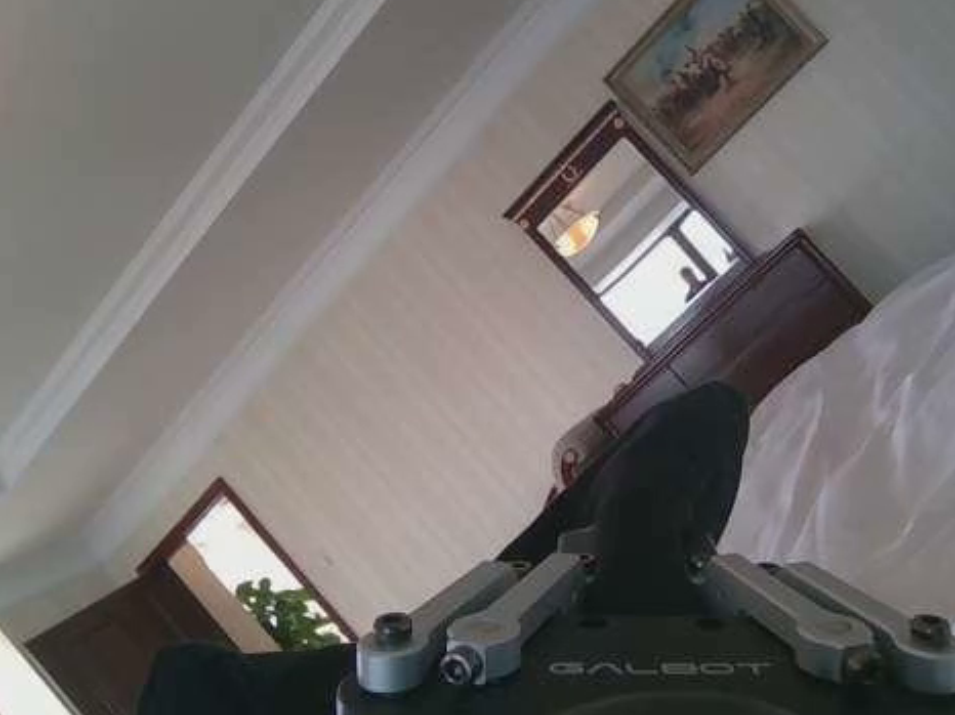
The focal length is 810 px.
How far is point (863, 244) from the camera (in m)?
3.477
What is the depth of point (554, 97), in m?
3.731
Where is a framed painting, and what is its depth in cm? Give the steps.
Location: (732, 37)
Edge pixels: (666, 13), (759, 108)
Apparent span = √((759 - 666)² + (108 - 13)²) = 133 px
Physical span ≈ 59.2 cm
Depth = focal length × physical span / apparent span = 810 × 59.2 / 133 = 360.5 cm
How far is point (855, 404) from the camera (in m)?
1.058
